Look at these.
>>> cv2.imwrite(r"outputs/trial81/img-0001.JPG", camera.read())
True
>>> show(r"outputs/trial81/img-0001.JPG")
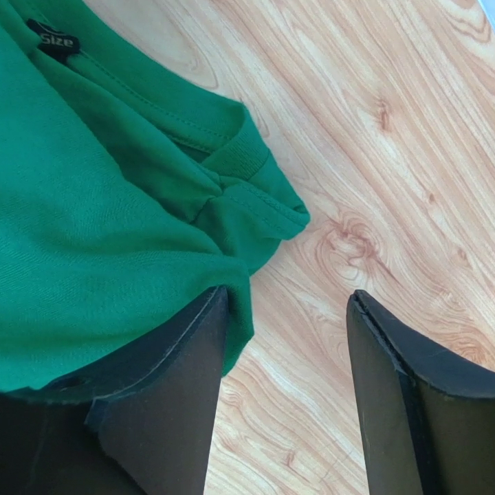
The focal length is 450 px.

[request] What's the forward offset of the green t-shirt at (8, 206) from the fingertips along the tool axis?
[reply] Roughly 21 mm.
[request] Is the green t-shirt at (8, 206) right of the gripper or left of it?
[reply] Should be left.
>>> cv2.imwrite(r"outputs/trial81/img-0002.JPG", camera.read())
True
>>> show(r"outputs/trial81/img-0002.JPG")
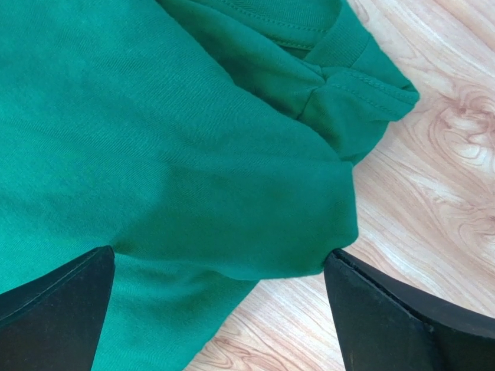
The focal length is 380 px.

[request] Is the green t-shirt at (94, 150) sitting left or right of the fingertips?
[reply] left
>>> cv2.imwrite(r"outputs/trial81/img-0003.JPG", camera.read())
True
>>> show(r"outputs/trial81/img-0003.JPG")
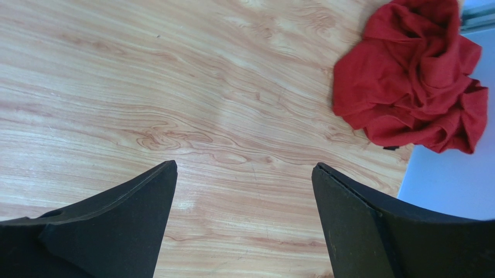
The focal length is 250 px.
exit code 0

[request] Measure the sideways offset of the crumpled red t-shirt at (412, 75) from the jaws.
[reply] Probably 214 mm to the right.
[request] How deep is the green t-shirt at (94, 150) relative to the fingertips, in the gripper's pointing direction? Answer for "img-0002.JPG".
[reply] 36 mm more.
